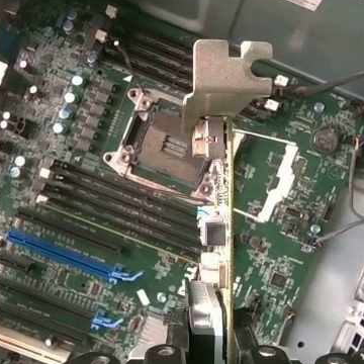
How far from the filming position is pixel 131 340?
1.077 feet

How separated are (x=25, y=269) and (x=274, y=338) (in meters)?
0.214

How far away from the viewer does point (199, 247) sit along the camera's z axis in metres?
0.325

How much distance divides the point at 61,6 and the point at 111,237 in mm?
192

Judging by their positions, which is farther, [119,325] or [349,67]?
[119,325]

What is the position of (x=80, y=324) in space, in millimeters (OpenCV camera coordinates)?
(-85, 119, 327)

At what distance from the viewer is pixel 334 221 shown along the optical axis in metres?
0.335

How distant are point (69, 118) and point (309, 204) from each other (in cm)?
20.9

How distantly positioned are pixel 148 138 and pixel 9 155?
0.115 metres

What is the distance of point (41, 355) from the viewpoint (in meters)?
0.316

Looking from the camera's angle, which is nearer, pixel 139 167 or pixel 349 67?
pixel 349 67

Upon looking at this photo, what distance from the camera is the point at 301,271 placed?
33.1 cm

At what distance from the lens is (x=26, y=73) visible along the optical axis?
1.077 ft

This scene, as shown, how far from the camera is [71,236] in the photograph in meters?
0.325

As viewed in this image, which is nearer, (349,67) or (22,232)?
(349,67)

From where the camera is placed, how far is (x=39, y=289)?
0.327m

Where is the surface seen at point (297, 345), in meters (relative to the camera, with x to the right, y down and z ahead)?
(0.103, 0.146, 0.345)

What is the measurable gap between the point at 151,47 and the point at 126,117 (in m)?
0.060

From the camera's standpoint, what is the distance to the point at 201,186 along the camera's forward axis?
0.325 metres

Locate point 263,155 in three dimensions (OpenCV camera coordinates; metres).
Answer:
(0.068, -0.022, 0.331)

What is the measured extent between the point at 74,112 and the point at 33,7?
0.298 feet
